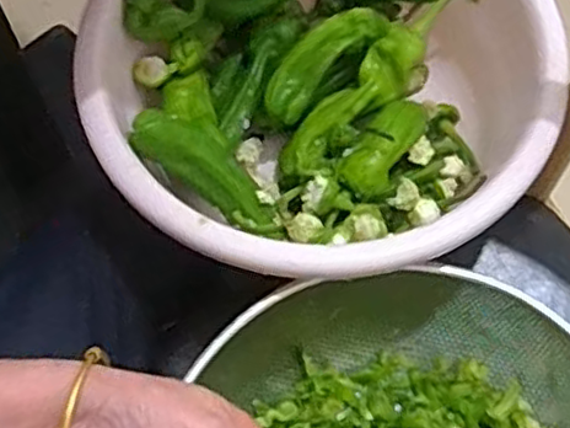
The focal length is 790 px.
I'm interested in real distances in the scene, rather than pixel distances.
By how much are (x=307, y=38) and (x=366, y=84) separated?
58mm

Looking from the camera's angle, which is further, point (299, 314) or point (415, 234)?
point (299, 314)

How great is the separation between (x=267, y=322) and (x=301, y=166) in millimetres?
128

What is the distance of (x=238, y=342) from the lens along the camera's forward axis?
57.1 centimetres

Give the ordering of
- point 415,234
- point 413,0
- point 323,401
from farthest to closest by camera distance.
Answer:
point 413,0, point 323,401, point 415,234

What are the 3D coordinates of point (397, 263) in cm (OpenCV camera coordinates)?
(7.1, 3.1, 49.7)

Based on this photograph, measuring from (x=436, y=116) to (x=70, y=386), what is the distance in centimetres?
37.0

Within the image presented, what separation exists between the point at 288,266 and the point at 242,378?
110 millimetres

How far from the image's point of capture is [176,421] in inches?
14.77

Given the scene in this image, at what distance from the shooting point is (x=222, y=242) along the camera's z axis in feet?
1.636

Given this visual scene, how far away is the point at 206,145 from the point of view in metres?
0.554

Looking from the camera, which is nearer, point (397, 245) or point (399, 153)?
point (397, 245)

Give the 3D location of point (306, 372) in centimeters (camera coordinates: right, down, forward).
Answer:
(1.6, 11.1, 56.7)

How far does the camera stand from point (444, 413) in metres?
0.550

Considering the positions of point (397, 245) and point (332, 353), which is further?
point (332, 353)

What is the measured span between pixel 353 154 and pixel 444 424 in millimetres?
199

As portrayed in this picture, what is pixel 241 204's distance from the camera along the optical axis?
1.847ft

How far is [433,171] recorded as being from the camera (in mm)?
602

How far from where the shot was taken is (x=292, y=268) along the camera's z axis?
1.633 ft

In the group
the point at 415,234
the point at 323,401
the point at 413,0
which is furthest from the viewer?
the point at 413,0

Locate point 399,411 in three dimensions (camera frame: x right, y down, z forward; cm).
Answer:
(8.2, 13.9, 56.7)

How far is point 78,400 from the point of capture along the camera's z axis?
37.7 centimetres

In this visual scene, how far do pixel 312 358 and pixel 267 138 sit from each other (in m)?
0.187
